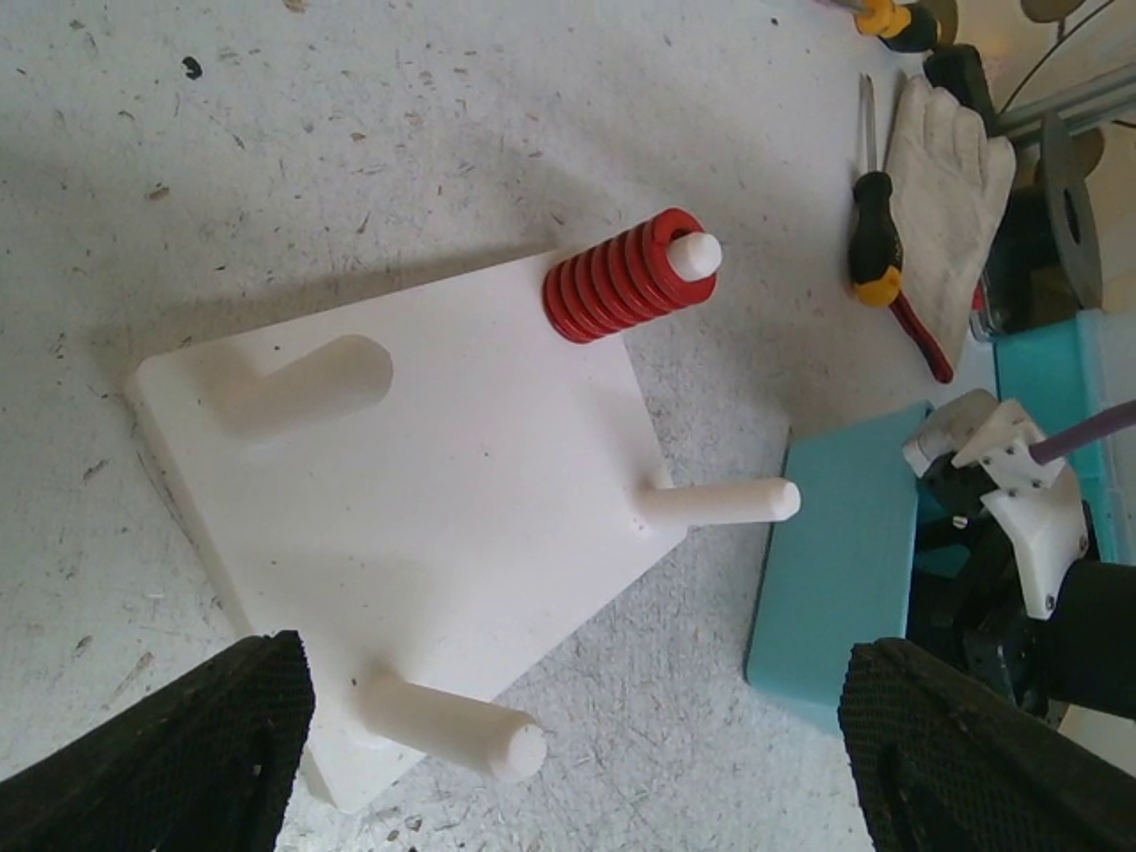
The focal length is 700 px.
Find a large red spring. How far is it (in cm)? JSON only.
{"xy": [616, 284], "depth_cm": 21.3}
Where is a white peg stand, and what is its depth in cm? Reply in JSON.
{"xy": [412, 478], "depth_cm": 19.2}
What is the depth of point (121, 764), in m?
0.062
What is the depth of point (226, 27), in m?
0.189
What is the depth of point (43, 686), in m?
0.143
